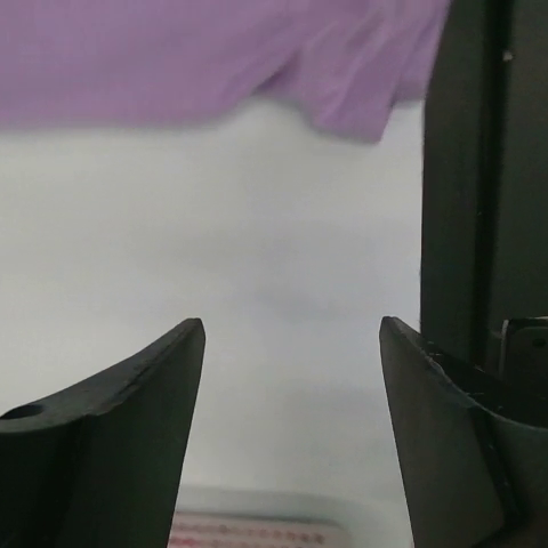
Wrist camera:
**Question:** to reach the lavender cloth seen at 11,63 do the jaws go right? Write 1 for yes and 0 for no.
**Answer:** 0

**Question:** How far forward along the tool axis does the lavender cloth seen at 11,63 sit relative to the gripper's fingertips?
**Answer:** about 15.3cm

